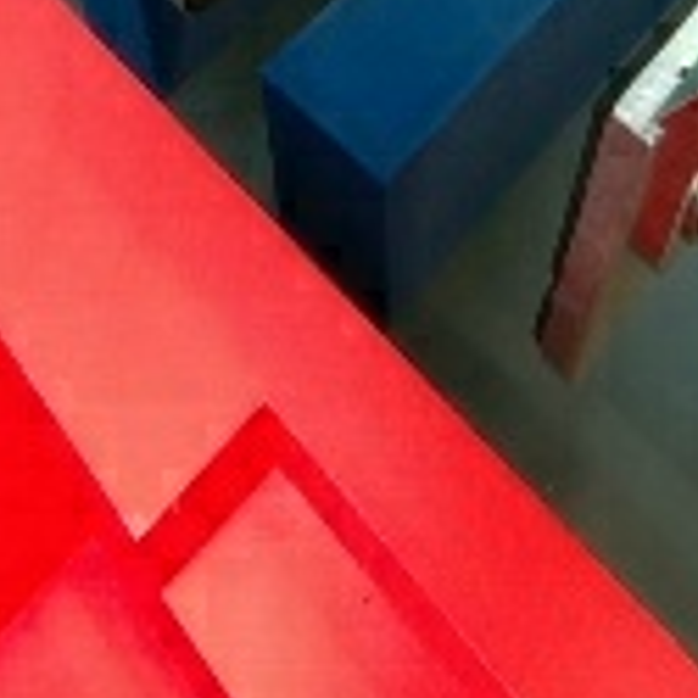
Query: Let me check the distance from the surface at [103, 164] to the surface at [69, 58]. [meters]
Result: The direct distance between the surface at [103, 164] and the surface at [69, 58] works out to 0.017 m.
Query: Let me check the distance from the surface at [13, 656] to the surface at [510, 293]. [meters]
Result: The direct distance between the surface at [13, 656] and the surface at [510, 293] works out to 0.097 m.
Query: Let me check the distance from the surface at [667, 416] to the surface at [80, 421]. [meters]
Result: The direct distance between the surface at [667, 416] and the surface at [80, 421] works out to 0.101 m.
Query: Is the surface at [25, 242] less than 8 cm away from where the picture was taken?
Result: no
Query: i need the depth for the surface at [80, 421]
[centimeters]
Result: The z-distance from the camera to the surface at [80, 421] is 9.3 cm.
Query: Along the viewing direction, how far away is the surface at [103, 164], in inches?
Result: The z-distance from the camera to the surface at [103, 164] is 4.3 in.
